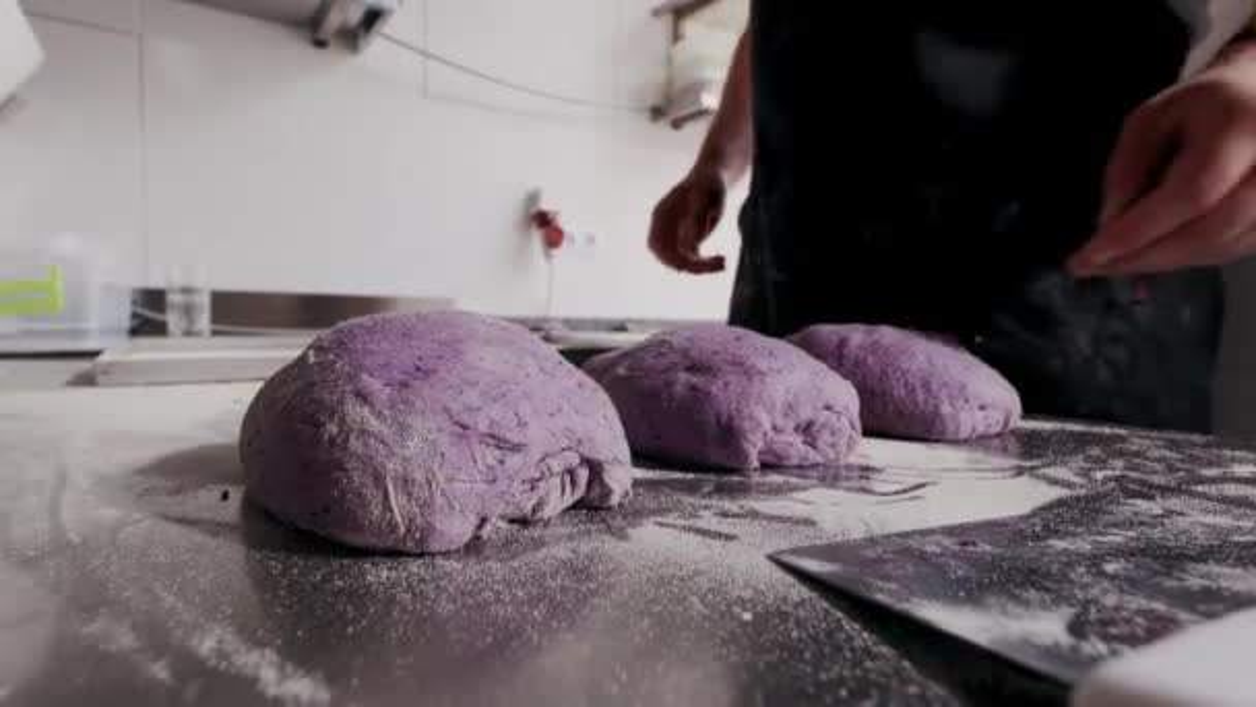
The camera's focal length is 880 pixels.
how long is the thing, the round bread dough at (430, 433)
Measured along its longest side, the round bread dough at (430, 433) is about 230 millimeters.
